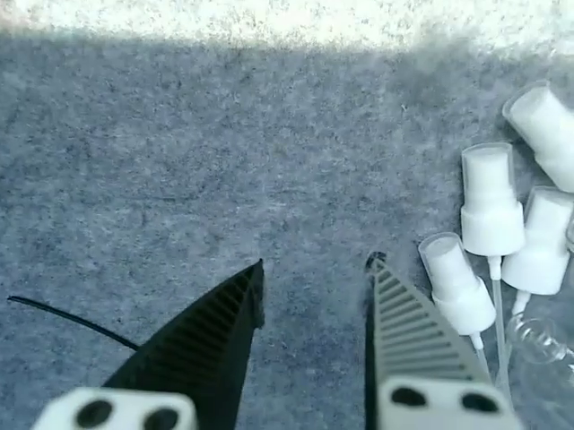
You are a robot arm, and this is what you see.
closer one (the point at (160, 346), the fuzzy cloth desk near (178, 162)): the point at (160, 346)
